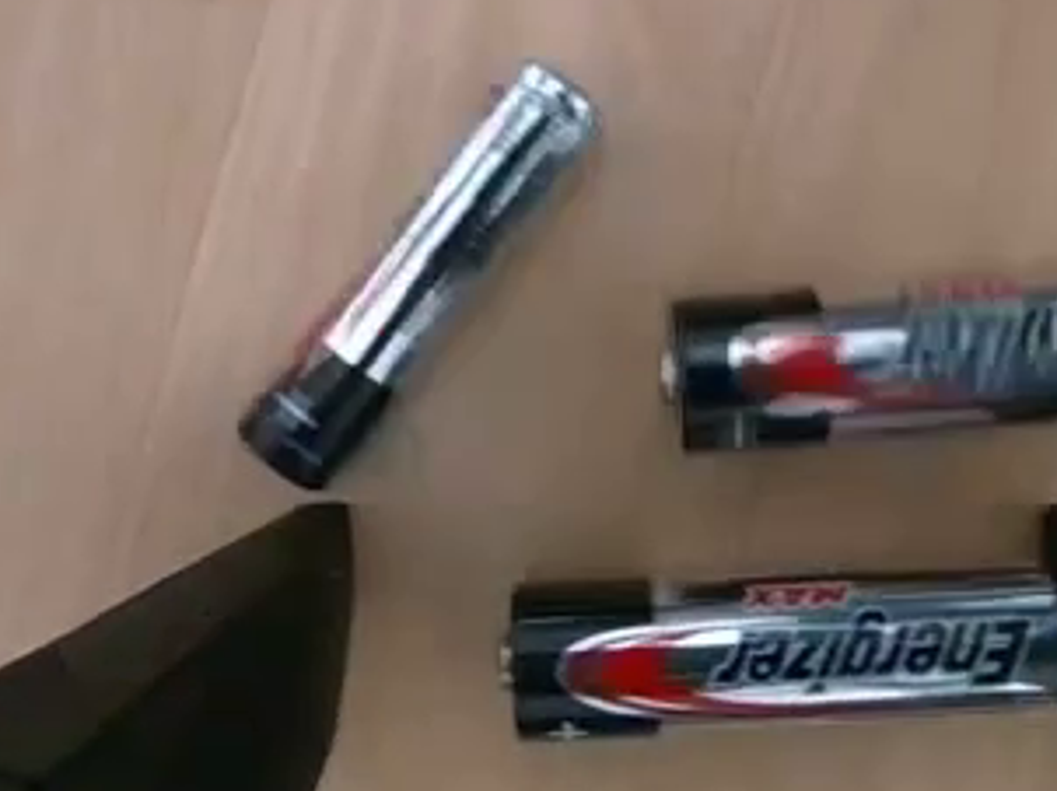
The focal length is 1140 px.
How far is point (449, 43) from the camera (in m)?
0.11
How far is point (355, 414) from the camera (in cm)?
10.3
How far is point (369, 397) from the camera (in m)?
0.10
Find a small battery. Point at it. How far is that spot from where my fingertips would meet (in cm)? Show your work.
Where the fingertips would meet: pixel (717, 561), depth ~ 11.0 cm
Small battery: pixel (309, 421), depth ~ 10.2 cm
Ahead = object depth - fingertip depth = 10.2 - 11.0 = -0.8 cm
Right of the fingertips ~ -3.7 cm
Down from the fingertips ~ -1.4 cm
Straight-line distance = sqrt(ahead**2 + right**2 + down**2) = sqrt((-0.8)**2 + (-3.7)**2 + (-1.4)**2) = 4.0 cm
